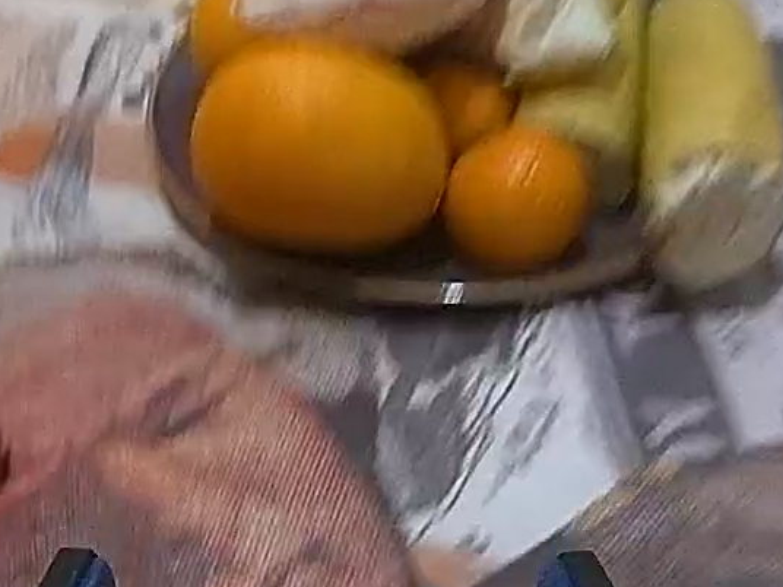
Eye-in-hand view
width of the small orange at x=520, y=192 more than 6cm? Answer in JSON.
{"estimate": false}
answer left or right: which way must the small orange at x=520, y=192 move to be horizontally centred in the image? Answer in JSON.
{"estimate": "left"}
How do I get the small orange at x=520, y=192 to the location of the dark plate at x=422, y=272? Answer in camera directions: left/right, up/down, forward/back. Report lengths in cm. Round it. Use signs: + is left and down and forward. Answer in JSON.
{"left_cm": 2, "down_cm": 2, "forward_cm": 1}
